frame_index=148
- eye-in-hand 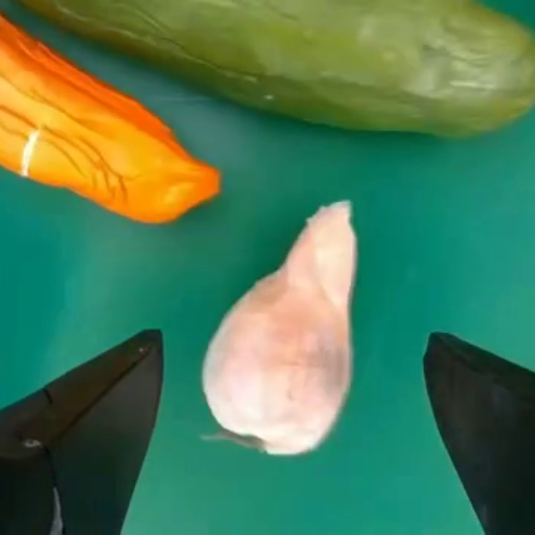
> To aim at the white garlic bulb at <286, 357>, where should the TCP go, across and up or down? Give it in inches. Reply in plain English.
Translate 0.1 in to the right and 0.5 in down.
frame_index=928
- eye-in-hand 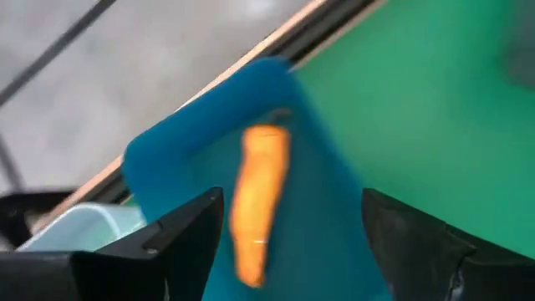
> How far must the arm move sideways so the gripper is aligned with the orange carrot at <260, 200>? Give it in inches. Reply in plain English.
That's 0.7 in to the left.
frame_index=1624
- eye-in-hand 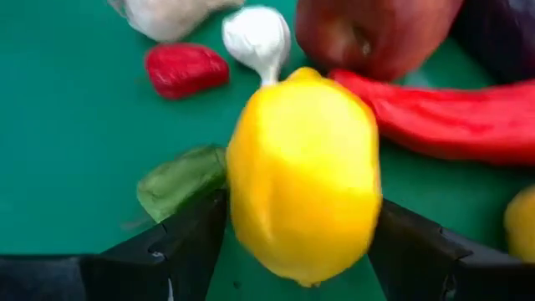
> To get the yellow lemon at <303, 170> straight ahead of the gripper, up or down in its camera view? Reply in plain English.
That's a move up.
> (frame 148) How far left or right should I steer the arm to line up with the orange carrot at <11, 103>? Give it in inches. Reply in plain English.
It's 2.9 in to the left.
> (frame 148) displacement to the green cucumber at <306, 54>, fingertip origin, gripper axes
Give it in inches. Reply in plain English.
0.3 in to the right, 2.6 in up and 1.3 in forward from the fingertips.
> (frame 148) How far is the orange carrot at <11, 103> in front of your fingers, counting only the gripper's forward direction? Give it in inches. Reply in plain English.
Something like 1.9 in.
